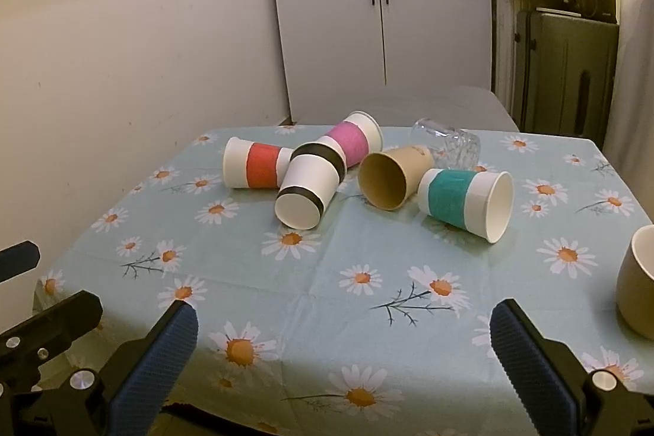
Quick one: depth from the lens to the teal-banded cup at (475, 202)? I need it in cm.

Roughly 33.4 cm

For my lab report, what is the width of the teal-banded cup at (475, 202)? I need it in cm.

Roughly 5.8 cm

